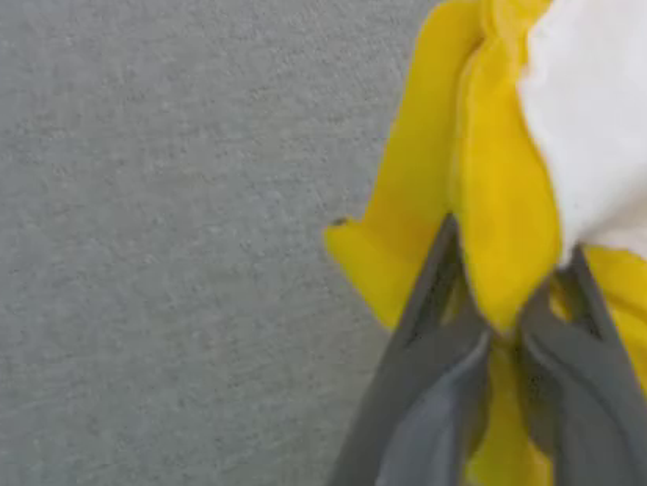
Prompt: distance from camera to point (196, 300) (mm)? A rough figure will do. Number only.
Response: 208

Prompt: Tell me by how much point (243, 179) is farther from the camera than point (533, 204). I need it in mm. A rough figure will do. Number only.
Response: 134

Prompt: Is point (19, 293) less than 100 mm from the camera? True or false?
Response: False.

